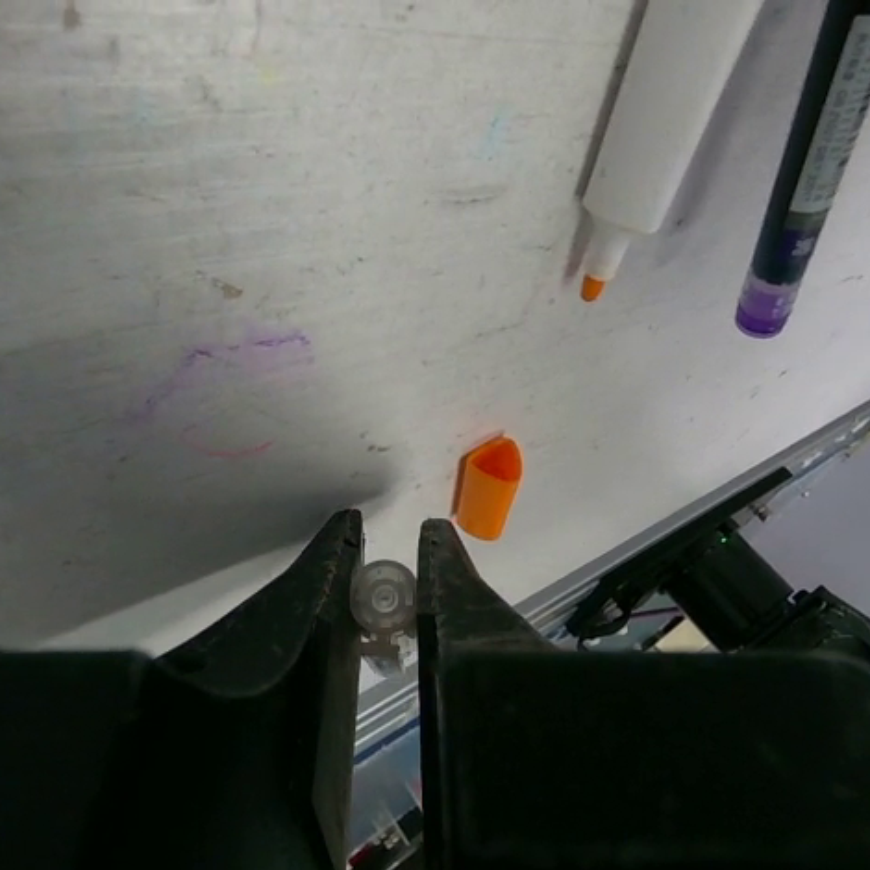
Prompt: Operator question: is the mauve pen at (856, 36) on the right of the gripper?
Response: yes

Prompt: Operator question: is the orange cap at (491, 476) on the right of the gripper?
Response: yes

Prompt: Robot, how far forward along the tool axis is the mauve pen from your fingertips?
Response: around 1.9 centimeters

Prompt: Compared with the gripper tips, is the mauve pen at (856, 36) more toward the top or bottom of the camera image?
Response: top

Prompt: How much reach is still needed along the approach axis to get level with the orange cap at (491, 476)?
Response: around 1.8 centimeters

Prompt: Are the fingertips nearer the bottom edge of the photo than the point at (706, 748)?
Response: no

